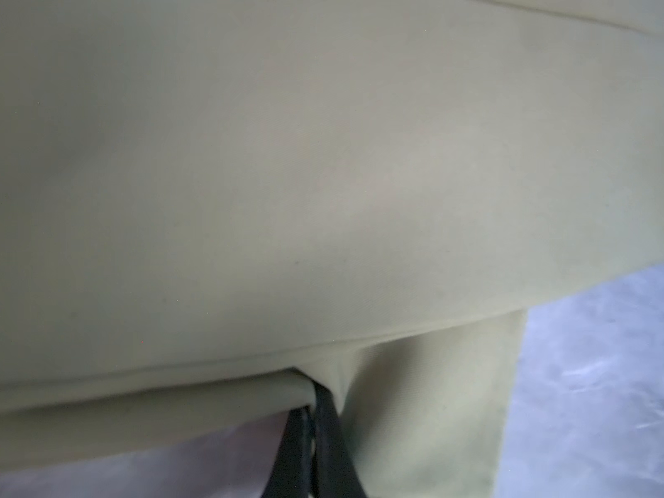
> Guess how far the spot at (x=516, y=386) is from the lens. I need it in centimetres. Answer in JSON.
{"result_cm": 12.8}
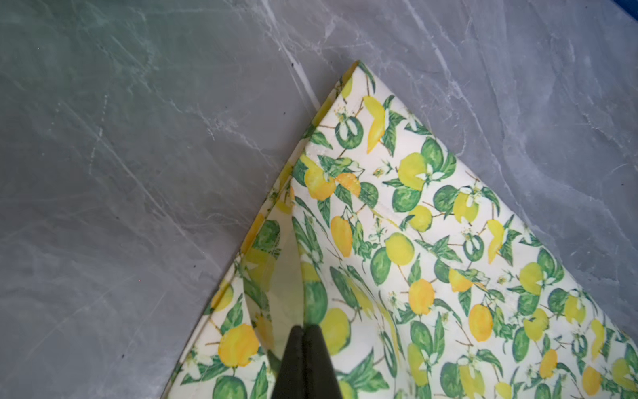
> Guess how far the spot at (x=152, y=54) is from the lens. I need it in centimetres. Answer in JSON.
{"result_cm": 14.8}
